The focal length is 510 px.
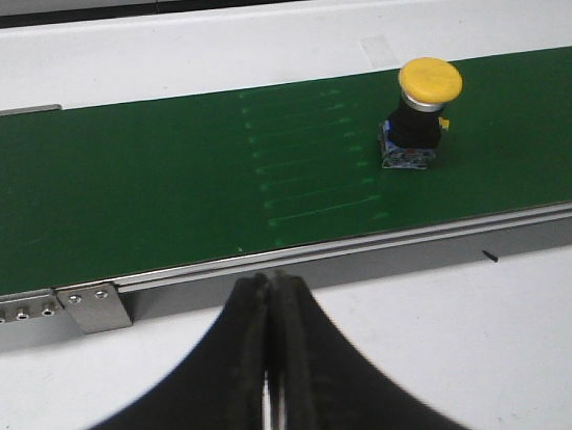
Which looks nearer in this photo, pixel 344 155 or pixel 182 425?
pixel 182 425

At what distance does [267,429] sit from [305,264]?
0.241m

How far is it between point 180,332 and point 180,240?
0.261 ft

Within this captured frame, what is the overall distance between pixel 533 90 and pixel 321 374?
408 mm

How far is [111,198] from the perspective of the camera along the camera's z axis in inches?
13.44

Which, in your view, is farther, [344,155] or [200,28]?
[200,28]

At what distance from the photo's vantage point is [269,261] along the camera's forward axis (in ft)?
1.109

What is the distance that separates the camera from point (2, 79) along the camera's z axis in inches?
19.22

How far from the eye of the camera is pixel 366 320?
1.248 ft

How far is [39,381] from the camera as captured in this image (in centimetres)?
34.4

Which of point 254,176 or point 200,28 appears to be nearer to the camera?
point 254,176

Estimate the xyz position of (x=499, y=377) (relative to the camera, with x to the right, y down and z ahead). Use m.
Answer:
(0.146, 0.111, 0.362)

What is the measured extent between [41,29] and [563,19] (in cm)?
57.4

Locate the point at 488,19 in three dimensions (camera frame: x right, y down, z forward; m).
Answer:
(0.226, -0.219, 0.574)

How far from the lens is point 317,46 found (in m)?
0.538

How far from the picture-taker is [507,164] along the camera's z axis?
371mm

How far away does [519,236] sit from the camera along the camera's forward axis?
42.4 cm

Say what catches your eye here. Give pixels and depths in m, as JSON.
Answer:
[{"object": "white tabletop", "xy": [455, 363], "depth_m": 0.366}, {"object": "green conveyor belt", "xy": [144, 197], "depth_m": 0.343}]
